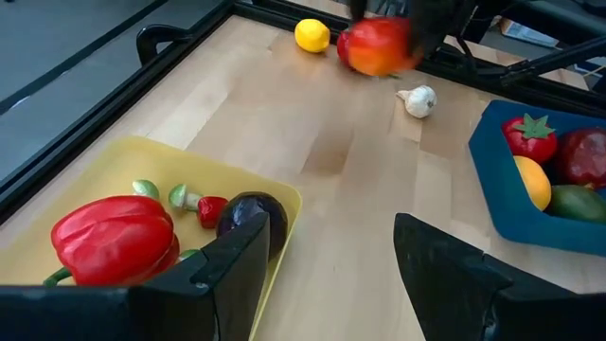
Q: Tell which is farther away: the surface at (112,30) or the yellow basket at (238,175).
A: The surface at (112,30).
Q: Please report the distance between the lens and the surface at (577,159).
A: Roughly 37.9 centimetres.
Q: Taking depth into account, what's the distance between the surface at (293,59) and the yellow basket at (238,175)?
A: Roughly 27.7 centimetres.
